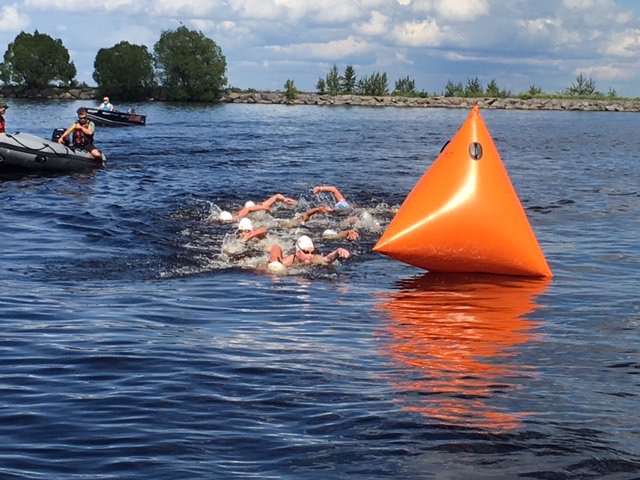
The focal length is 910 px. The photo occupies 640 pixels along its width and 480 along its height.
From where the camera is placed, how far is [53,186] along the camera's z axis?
21.2 metres

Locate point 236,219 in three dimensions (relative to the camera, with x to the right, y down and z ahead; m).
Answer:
(-1.52, -0.37, 16.47)

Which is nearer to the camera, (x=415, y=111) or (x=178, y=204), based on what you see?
(x=178, y=204)

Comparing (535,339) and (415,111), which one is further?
(415,111)

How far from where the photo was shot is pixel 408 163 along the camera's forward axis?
1123 inches

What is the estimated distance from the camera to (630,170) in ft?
93.7

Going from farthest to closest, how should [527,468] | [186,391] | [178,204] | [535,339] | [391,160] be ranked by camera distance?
[391,160] → [178,204] → [535,339] → [186,391] → [527,468]

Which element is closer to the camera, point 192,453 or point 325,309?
point 192,453

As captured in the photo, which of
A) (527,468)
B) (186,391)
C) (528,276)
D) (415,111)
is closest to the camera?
(527,468)

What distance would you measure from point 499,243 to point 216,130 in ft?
111

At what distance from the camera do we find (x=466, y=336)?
29.5 ft

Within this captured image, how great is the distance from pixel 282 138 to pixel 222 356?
30.7m

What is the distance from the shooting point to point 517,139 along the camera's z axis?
41031mm

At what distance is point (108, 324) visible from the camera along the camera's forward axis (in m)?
9.10

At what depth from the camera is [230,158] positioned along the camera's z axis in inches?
1168

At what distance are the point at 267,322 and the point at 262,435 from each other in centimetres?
333

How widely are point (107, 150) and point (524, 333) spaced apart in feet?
77.4

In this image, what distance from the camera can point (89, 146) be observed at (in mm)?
24469

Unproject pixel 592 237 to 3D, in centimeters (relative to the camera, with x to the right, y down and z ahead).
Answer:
(467, -4, 1554)

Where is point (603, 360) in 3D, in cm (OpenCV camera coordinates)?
(256, 109, 820)

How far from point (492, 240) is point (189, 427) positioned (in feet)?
17.9

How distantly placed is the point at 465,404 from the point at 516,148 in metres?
30.2

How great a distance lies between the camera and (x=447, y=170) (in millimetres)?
10984
